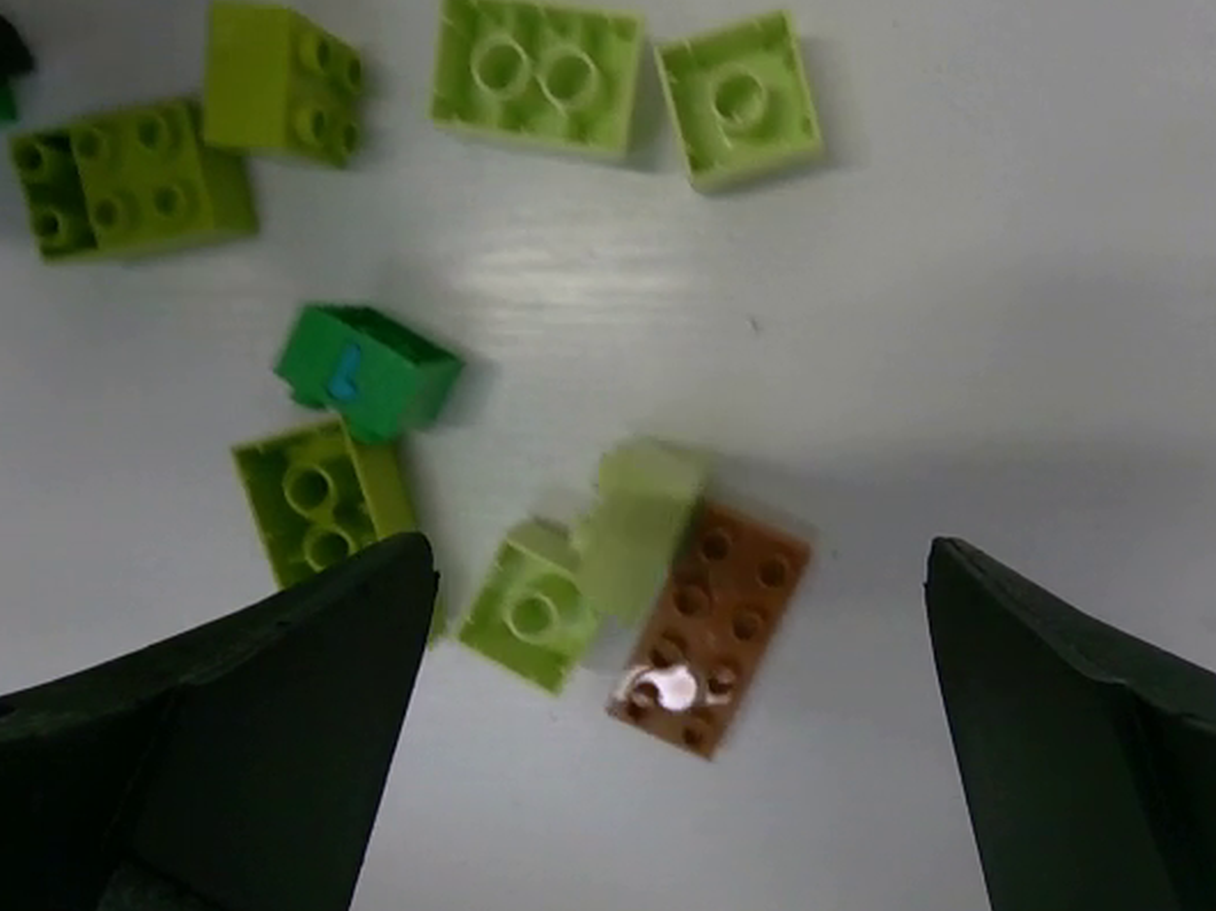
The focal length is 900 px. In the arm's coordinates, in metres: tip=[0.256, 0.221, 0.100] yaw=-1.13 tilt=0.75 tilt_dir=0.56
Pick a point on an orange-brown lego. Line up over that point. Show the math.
Orange-brown lego: pixel (739, 570)
Spot straight below the gripper: (728, 474)
Error right in the picture ≈ 0.004 m
Error up in the picture ≈ -0.024 m
Picture right, in the arm's axes = (cos(yaw), sin(yaw)) = (cos(-1.13), sin(-1.13)) = (0.427, -0.904)
Picture up, in the arm's axes = (-sin(yaw), cos(yaw)) = (0.904, 0.427)
Move = error right × picture right + error up × picture up = 0.004 × (0.427, -0.904) + (-0.024) × (0.904, 0.427) = (-0.020, -0.014) m
Target = tip + move = (0.256, 0.221) + (-0.020, -0.014) = (0.236, 0.207) m
Distance to move = √((-0.020)² + (-0.014)²) = 0.024 m
Already lined up (within 0.02 m)? 0.024 ≥ 0.02, so no
